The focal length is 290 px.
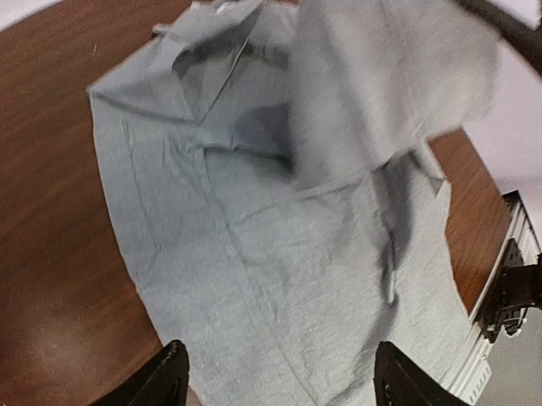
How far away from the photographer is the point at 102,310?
0.194m

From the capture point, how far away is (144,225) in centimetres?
22.2

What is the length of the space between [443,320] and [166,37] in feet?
1.604

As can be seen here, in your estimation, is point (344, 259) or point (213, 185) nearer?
point (213, 185)

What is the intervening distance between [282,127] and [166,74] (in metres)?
0.140

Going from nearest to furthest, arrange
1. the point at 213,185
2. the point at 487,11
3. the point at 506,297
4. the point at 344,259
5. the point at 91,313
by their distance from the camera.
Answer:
the point at 487,11
the point at 91,313
the point at 213,185
the point at 344,259
the point at 506,297

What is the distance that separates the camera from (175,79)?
268mm

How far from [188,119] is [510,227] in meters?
0.570

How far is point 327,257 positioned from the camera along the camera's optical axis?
27.1 centimetres

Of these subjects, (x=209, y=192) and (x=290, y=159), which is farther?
(x=290, y=159)

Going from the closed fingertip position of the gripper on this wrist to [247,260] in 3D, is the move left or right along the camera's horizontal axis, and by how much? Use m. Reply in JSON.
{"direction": "left", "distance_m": 0.027}

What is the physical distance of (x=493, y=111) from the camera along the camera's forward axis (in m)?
0.392

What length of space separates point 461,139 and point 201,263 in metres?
0.463

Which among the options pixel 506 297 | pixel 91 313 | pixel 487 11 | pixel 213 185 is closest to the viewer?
pixel 487 11

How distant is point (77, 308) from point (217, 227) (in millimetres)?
143

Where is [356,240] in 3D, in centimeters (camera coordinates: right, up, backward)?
(8.2, -3.0, -28.8)

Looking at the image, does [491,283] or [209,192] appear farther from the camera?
[491,283]

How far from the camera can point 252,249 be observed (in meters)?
0.249

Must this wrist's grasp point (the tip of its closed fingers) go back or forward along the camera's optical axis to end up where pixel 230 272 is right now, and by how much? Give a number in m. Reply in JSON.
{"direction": "forward", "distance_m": 0.144}

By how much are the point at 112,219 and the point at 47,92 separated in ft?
0.553

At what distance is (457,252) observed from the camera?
345mm

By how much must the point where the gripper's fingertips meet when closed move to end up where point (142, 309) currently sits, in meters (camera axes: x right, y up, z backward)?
(-0.112, -0.028, -0.113)

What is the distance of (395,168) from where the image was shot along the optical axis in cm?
33.0

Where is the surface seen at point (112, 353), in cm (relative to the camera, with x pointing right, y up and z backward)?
(-13.6, -11.7, -18.7)

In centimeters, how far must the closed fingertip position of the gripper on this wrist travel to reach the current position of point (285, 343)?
15.7

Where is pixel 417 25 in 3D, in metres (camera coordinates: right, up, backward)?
(0.067, 0.089, -0.105)

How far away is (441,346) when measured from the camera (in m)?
0.294
